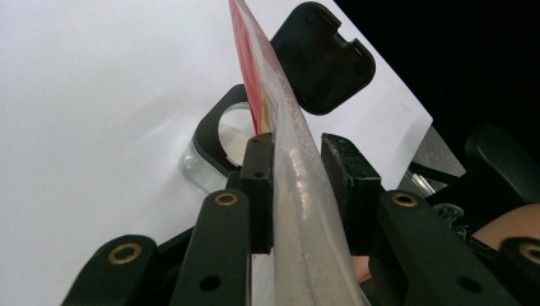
Input: At which pixel can you see the jar, and how far away, in cm?
Output: x=217, y=144, 20 cm
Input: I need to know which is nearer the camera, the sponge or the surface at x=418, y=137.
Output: I don't see the sponge anywhere in the frame.
